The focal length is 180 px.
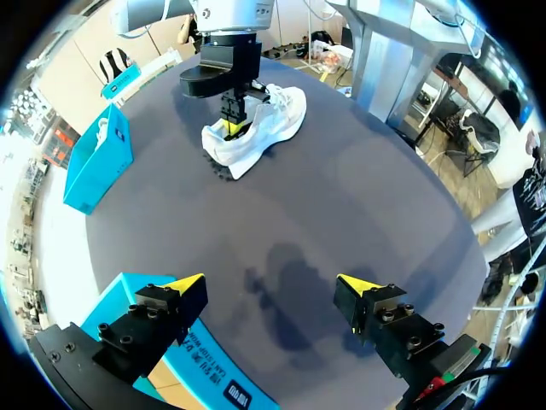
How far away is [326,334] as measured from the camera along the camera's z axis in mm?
255

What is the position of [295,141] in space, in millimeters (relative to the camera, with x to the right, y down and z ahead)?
(55, -155, 390)

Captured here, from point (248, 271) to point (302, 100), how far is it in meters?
0.388

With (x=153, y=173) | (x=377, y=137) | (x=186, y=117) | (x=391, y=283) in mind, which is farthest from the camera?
(x=186, y=117)

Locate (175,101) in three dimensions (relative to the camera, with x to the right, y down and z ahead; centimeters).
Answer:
(-36.8, -41.3, 52.8)

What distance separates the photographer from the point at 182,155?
0.420 m

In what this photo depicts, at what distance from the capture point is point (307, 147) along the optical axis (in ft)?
1.251

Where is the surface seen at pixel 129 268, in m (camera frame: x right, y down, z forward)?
(-0.359, 0.150, 0.332)

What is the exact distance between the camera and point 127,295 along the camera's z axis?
17.2cm

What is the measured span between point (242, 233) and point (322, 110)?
37.3 centimetres

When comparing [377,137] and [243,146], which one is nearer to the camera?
[243,146]

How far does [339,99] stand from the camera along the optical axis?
1.408ft

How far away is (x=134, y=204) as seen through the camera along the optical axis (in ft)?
1.282

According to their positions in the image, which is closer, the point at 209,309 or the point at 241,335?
the point at 241,335

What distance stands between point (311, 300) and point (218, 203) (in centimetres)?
25.8

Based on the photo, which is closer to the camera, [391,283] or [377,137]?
[391,283]

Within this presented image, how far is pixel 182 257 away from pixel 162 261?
0.185 ft

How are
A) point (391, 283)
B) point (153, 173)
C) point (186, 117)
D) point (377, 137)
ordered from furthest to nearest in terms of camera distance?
1. point (186, 117)
2. point (153, 173)
3. point (377, 137)
4. point (391, 283)

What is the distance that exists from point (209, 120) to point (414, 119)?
1935mm

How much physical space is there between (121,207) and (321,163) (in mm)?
555

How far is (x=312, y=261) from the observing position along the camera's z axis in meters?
0.303

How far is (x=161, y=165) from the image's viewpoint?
42.0 centimetres

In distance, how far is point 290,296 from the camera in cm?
28.7
